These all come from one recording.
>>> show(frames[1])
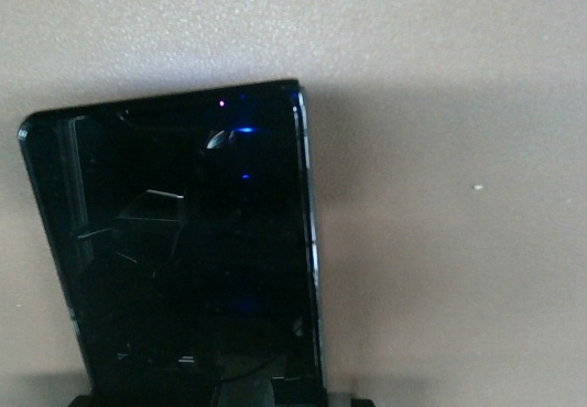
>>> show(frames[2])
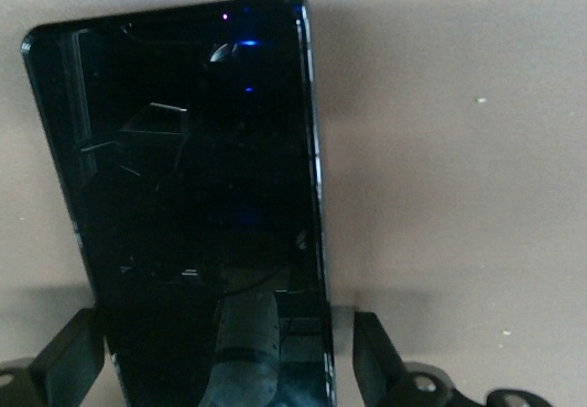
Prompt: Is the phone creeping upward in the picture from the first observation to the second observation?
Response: yes

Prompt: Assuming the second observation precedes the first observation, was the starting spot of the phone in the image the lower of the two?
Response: no

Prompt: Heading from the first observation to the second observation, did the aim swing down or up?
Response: down

